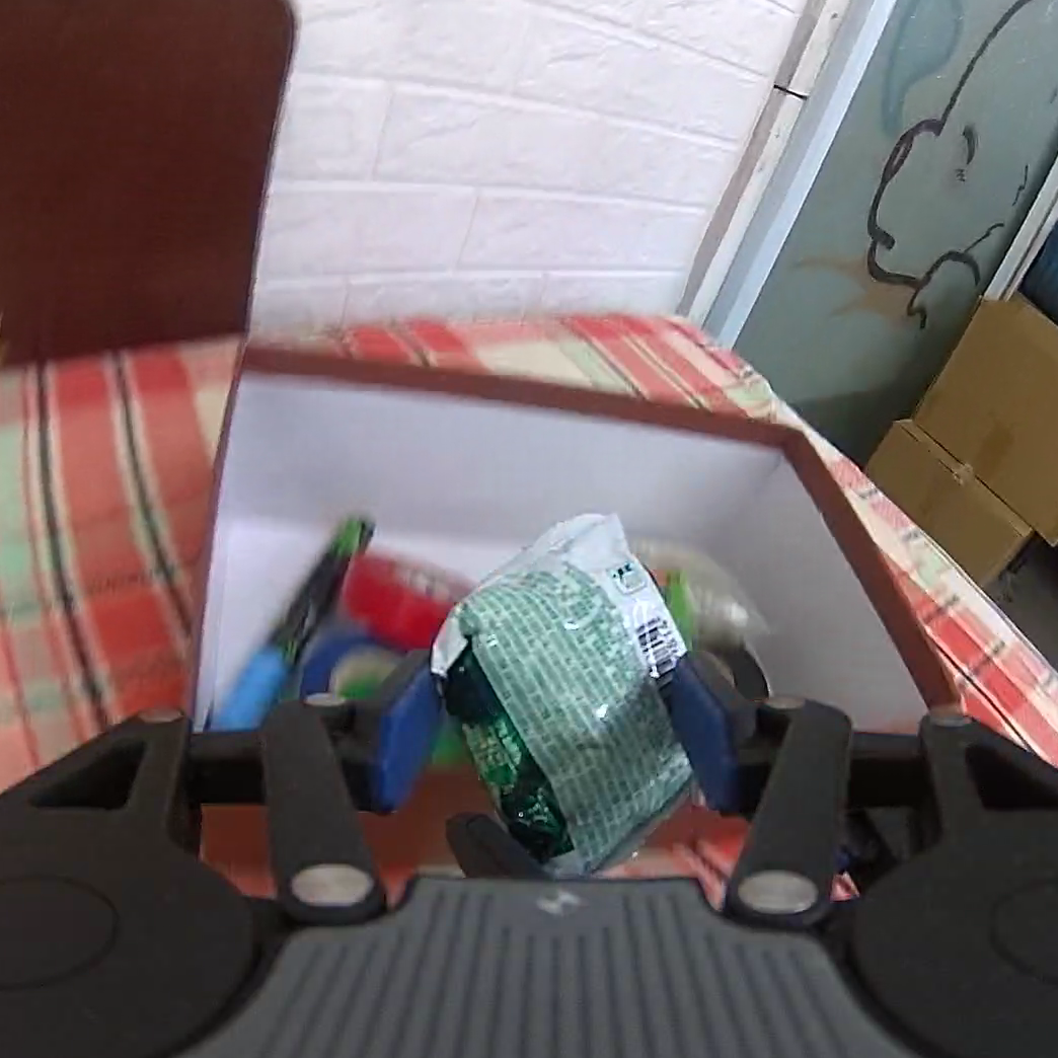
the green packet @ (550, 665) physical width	47 mm
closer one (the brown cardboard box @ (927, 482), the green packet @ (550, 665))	The green packet
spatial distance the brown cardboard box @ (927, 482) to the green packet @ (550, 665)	1259 mm
